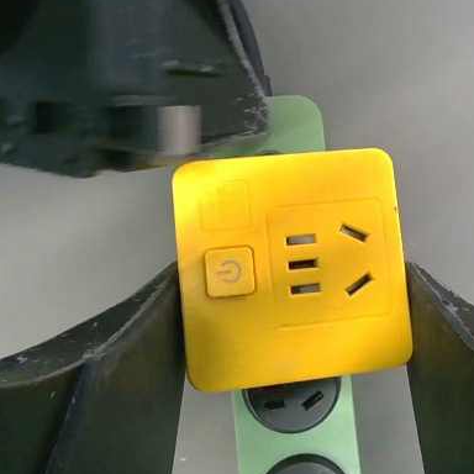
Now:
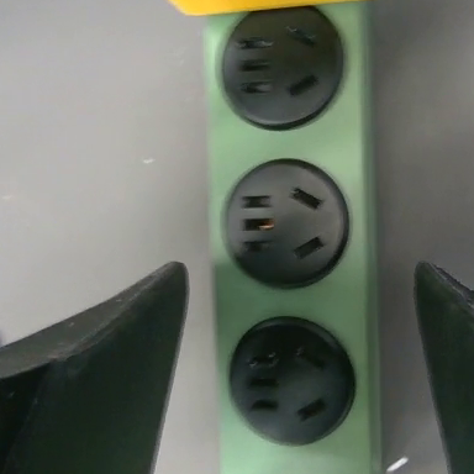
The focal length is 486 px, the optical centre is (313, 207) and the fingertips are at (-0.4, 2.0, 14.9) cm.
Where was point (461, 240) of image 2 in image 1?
out of view
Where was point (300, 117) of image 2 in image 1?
[312, 424]
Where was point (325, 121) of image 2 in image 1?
[330, 425]
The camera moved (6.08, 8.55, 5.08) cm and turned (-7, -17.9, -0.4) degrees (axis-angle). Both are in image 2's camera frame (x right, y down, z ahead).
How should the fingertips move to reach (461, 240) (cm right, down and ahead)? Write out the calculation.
Match in image 1: out of view, so can't triangulate
Depth by eye ~ 15.7 cm
Right of the camera = (x - centre x) * depth / focal length = (461 - 313) * 15.7 / 486 = 4.8 cm
Down from the camera = (y - centre y) * depth / focal length = (240 - 207) * 15.7 / 486 = 1.1 cm
Offset = (right, down, depth) - fingertips = (4.8, 1.1, 15.7) - (-0.4, 2.0, 14.9) = (5.2, -0.9, 0.8) cm
If I closed now, would that point be between the fingertips? no
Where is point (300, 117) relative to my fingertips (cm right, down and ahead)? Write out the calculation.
Match in image 1: (312, 424)
Lens distortion: small
With the camera's turn undone = (312, 424) rotated by (7, 17.9, 0.4) degrees = (464, 365)
Disparity in y = 365 - 117 = 248 px
Pixels from centre = 365 - 207 = 158 px
Depth = (focal length * move down - pixels from centre * move ahead) / disparity = (486 * 8.55 - 158 * 5.08) / 248 = (4155.3 - 802.64) / 248 = 3352.66 / 248 = 13.5 cm
Right of the camera = (x - centre x) * depth / focal length = (300 - 313) * 13.5 / 486 = -0.4 cm
Down from the camera = (y - centre y) * depth / focal length = (117 - 207) * 13.5 / 486 = -2.5 cm
Offset = (right, down, depth) - fingertips = (-0.4, -2.5, 13.5) - (-0.4, 2.0, 14.9) = (0.0, -4.5, -1.4) cm
If I closed now, would that point be between the fingertips? no
